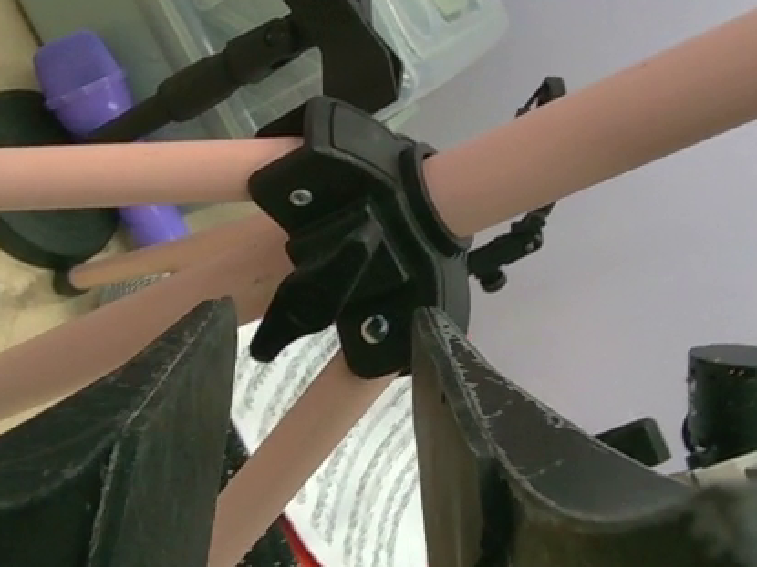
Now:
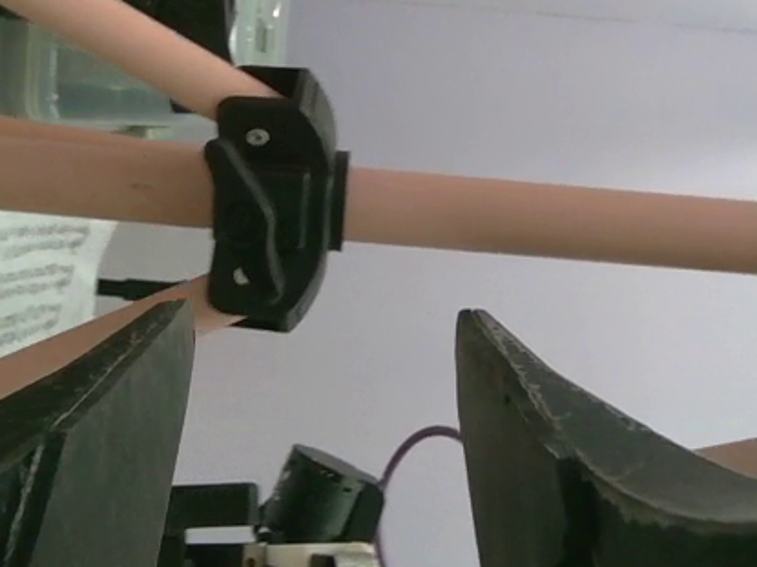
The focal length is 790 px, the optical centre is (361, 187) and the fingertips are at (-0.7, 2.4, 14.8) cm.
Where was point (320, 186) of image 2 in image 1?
[392, 207]
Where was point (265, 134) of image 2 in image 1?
[304, 191]
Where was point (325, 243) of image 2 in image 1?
[434, 256]
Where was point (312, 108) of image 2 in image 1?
[331, 138]
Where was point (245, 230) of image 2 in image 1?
[315, 303]
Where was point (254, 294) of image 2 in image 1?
[390, 348]
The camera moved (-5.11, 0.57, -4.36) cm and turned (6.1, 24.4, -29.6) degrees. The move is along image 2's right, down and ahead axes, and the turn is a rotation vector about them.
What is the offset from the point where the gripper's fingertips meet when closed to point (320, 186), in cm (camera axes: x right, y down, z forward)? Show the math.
Match in image 1: (392, 207)
Lens distortion: small
Without the rotation = (392, 207) rotated by (-6.1, -24.4, 29.6) degrees = (15, 216)
Disparity in x = 15 - 320 = -305 px
Pixels from centre = 15 - 361 = -346 px
Depth = (focal length * move right - pixels from centre * move ahead) / disparity = (790 * (-5.11) - (-346) * (-4.36)) / (-305) = (-4036.9 - 1508.56) / (-305) = -5545.46 / (-305) = 18.2 cm
Right of the camera = (x - centre x) * depth / focal length = (320 - 361) * 18.2 / 790 = -0.9 cm
Down from the camera = (y - centre y) * depth / focal length = (186 - 187) * 18.2 / 790 = 0.0 cm
From the fingertips = (right, down, depth) - fingertips = (-0.9, 0.0, 18.2) - (-0.7, 2.4, 14.8) = (-0.2, -2.4, 3.4) cm
Between the fingers? no
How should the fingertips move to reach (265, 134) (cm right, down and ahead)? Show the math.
Match in image 1: (304, 191)
Lens distortion: small
Without the rotation = (304, 191) rotated by (-6.1, -24.4, 29.6) degrees = (-69, 152)
Disparity in x = -69 - 265 = -334 px
Pixels from centre = -69 - 361 = -430 px
Depth = (focal length * move right - pixels from centre * move ahead) / disparity = (790 * (-5.11) - (-430) * (-4.36)) / (-334) = (-4036.9 - 1874.8) / (-334) = -5911.7 / (-334) = 17.7 cm
Right of the camera = (x - centre x) * depth / focal length = (265 - 361) * 17.7 / 790 = -2.2 cm
Down from the camera = (y - centre y) * depth / focal length = (134 - 187) * 17.7 / 790 = -1.2 cm
From the fingertips = (right, down, depth) - fingertips = (-2.2, -1.2, 17.7) - (-0.7, 2.4, 14.8) = (-1.5, -3.6, 2.9) cm
Between the fingers? no
